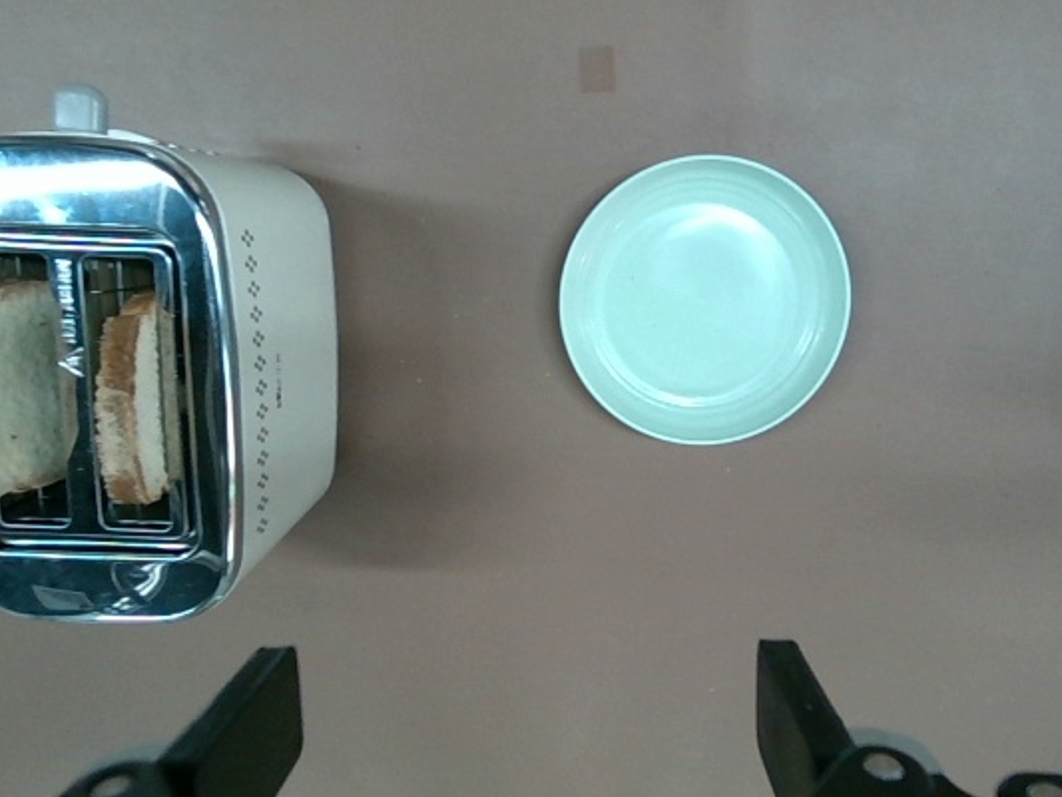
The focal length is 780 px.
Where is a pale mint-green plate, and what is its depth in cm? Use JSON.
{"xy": [706, 279], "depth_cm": 54.0}
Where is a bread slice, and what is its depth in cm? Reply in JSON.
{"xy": [6, 399], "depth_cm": 37.1}
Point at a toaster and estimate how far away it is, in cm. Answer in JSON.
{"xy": [108, 216], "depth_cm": 36.1}
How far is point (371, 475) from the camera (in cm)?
57.6
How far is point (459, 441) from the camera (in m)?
0.57
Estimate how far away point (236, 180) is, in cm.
41.2
